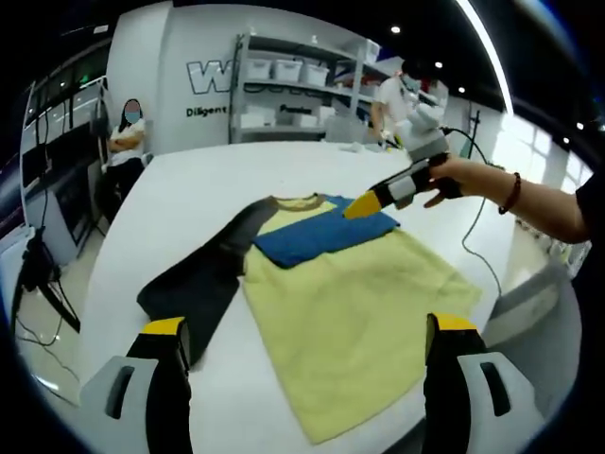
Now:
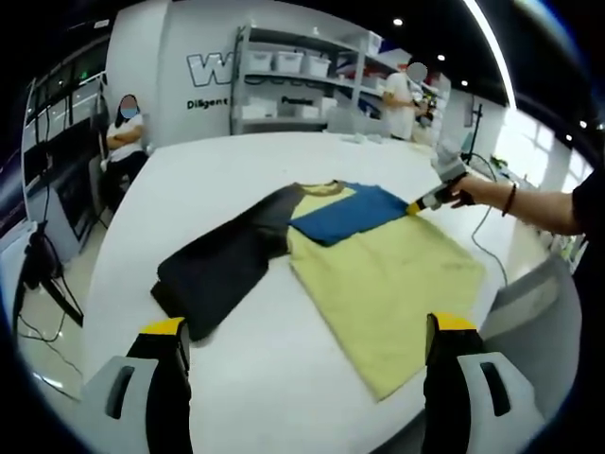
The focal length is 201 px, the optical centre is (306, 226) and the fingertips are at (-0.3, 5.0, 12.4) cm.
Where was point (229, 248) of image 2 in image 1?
[208, 264]
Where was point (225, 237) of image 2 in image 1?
[208, 253]
